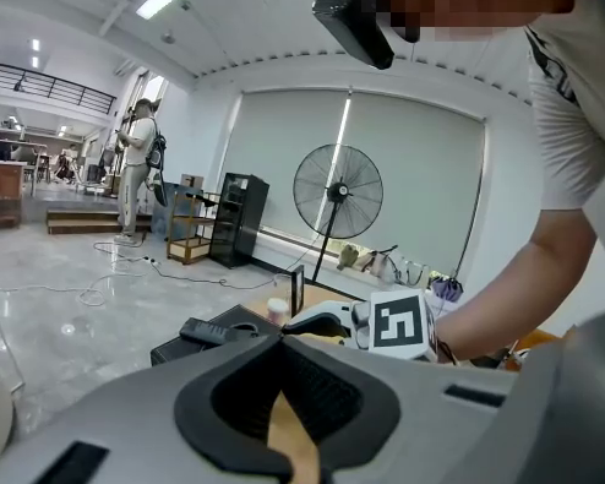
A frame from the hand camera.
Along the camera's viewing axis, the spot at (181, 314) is 0.99 m out.
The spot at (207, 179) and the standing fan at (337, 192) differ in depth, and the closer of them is the standing fan at (337, 192).
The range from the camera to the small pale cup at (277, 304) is 0.47 m.
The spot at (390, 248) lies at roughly 2.09 m from the camera.
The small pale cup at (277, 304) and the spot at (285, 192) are 2.13 m apart.
